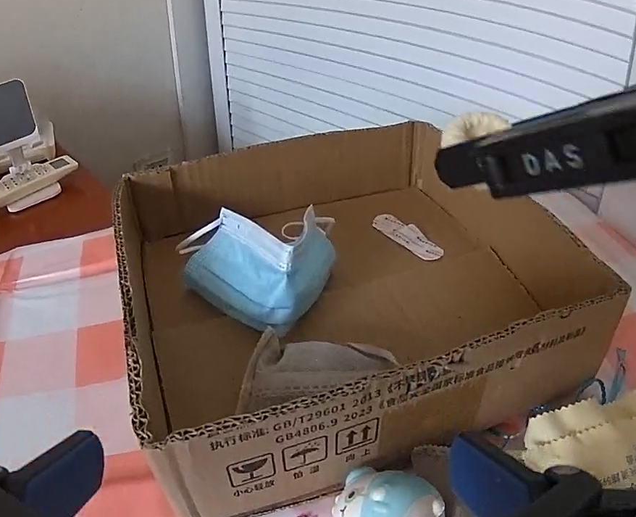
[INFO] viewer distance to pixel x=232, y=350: 301 mm
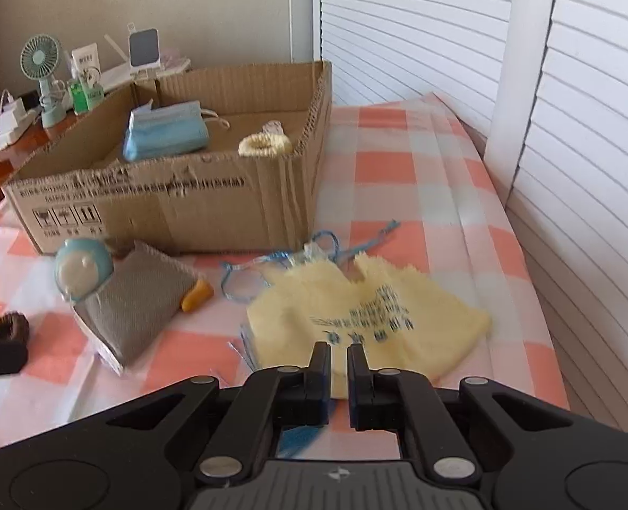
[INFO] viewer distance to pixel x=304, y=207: 244 mm
